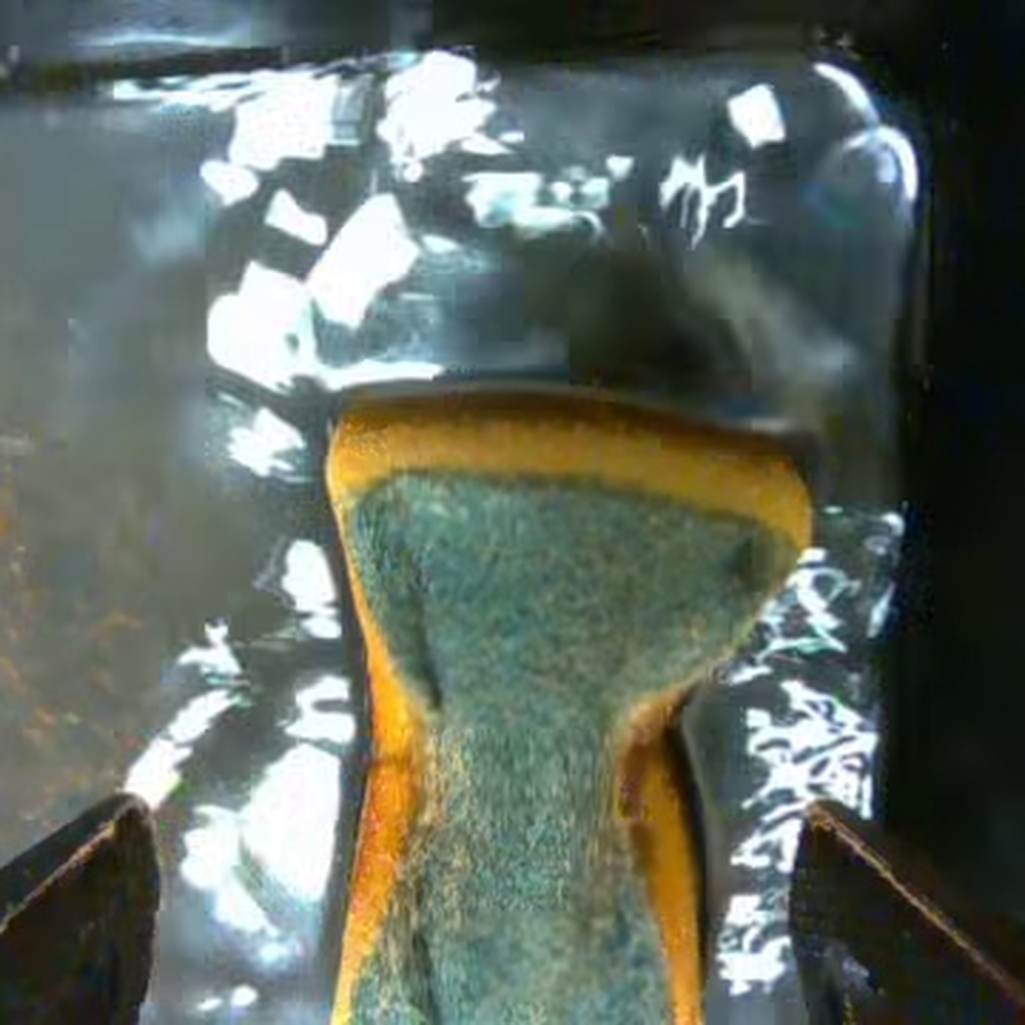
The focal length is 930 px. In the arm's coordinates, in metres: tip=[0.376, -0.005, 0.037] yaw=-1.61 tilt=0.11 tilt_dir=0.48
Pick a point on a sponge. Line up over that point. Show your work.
Sponge: pixel (548, 684)
Spot straight below the gripper: (474, 779)
Offset right in the image ≈ 0.008 m
Offset up in the image ≈ 0.013 m
Image right, in the arm's axes = (cos(yaw), sin(yaw)) = (cos(-1.61), sin(-1.61)) = (-0.039, -0.999)
Image up, in the arm's axes = (-sin(yaw), cos(yaw)) = (0.999, -0.039)
Move = offset right × image right + offset up × image up = 0.008 × (-0.039, -0.999) + 0.013 × (0.999, -0.039) = (0.013, -0.008) m
Target = tip + move = (0.376, -0.005) + (0.013, -0.008) = (0.389, -0.013) m
Length of the move = √(0.013² + (-0.008)²) = 0.015 m
Lined up before the move (within 0.02 m)? 0.015 < 0.02, so yes
